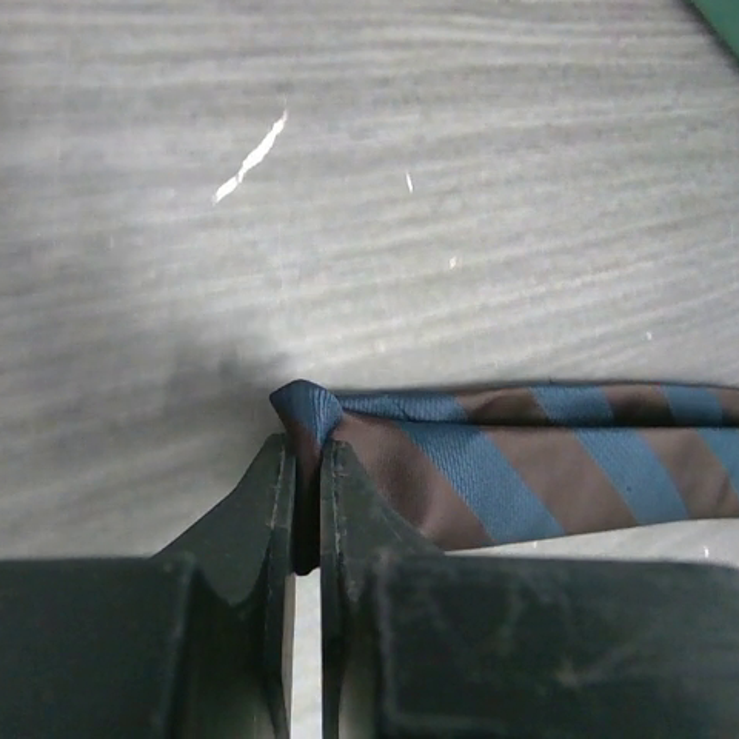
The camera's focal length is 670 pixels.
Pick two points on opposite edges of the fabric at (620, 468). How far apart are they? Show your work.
Physical size ≈ 4.8 cm
Edge pixels: (618, 527), (623, 384)
Size in the image = √((623 − 618)² + (527 − 384)²) = 143 px
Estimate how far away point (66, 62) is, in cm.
12.5
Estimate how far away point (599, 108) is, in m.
0.191
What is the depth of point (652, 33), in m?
0.195
